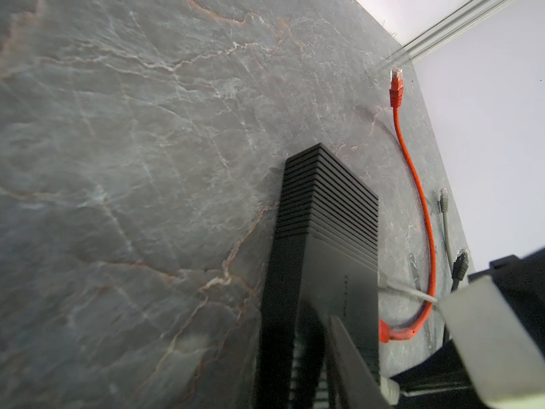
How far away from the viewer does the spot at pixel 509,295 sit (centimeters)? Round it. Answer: Approx. 6 cm
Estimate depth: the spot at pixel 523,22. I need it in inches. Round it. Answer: Approx. 16 in
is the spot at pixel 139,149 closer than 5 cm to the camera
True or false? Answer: False
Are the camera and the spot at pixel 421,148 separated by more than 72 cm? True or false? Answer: False
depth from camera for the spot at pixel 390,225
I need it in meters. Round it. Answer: Approx. 0.23 m
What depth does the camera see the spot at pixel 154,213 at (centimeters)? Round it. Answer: Approx. 9 cm
